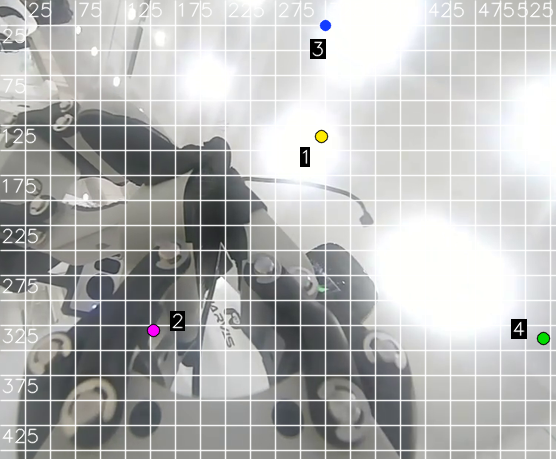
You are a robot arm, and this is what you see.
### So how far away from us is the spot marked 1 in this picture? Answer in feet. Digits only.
13

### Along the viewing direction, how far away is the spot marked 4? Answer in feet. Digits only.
12

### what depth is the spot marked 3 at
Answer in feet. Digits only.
12

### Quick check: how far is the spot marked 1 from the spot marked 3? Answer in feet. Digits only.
4

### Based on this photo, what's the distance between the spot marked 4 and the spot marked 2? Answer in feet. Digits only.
14

